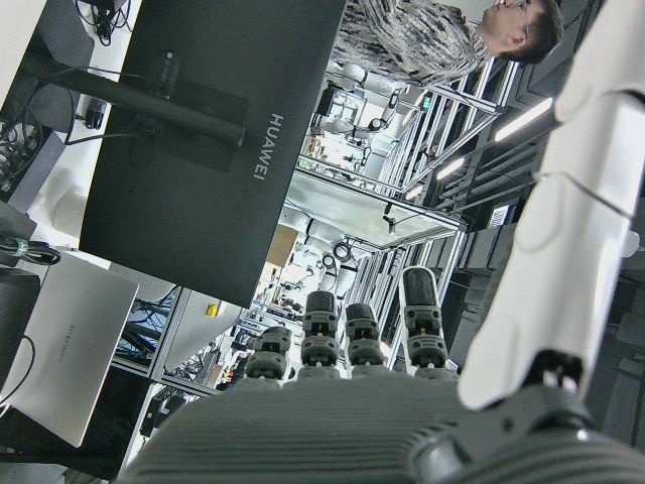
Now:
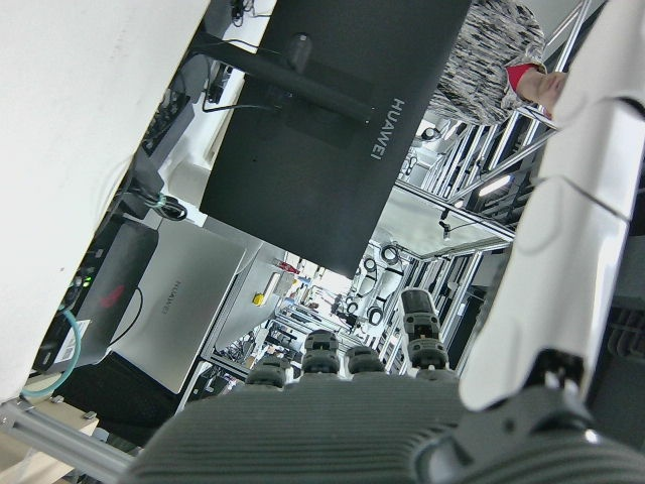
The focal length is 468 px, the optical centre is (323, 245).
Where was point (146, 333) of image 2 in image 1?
[43, 383]
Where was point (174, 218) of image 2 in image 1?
[47, 262]
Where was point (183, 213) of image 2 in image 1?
[56, 256]
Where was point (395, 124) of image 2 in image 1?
[276, 141]
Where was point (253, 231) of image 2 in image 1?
[139, 266]
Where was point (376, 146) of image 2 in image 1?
[258, 166]
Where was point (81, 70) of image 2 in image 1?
out of view
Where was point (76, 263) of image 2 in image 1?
out of view
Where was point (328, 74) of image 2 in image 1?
[199, 92]
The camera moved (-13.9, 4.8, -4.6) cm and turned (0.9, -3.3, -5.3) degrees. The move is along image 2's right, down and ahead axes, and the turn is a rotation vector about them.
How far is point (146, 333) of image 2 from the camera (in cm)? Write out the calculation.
Match in image 1: (43, 383)
Lens distortion: small
Corrected for the turn = (43, 383) rotated by (-0.9, 3.3, 5.3) degrees = (66, 362)
Disparity in x = 66 − 146 = -80 px
Pixels from centre = 66 − 323 = -257 px
Depth = (focal length × move right − pixels from centre × move ahead) ÷ disparity = (468 × (-13.9) − (-257) × (-4.6)) ÷ (-80) = (-6505.2 − 1182.2) ÷ (-80) = -7687.4 ÷ (-80) = 96.1 cm
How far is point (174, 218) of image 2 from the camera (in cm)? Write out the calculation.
Match in image 1: (47, 262)
Lens distortion: small
Corrected for the turn = (47, 262) rotated by (-0.9, 3.3, 5.3) degrees = (81, 245)
Disparity in x = 81 − 174 = -93 px
Pixels from centre = 81 − 323 = -242 px
Depth = (focal length × move right − pixels from centre × move ahead) ÷ disparity = (468 × (-13.9) − (-242) × (-4.6)) ÷ (-93) = (-6505.2 − 1113.2) ÷ (-93) = -7618.4 ÷ (-93) = 81.9 cm
